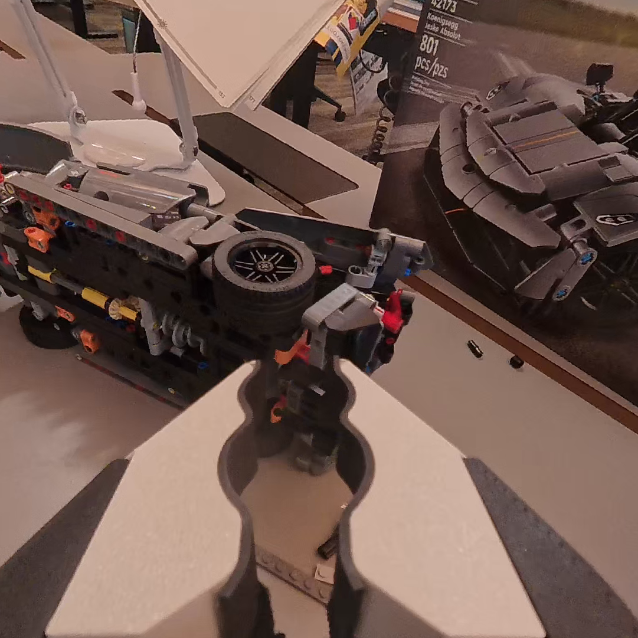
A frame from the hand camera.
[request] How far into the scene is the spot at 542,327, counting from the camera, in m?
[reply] The spot at 542,327 sits about 0.406 m away.
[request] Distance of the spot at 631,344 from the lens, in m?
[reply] 0.357 m.
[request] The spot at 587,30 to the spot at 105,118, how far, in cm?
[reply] 52.4 cm
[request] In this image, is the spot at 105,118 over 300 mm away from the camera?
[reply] Yep.
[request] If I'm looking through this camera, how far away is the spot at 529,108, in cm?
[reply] Somewhere near 37.3 cm.
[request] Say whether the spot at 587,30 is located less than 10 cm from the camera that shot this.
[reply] Nope.
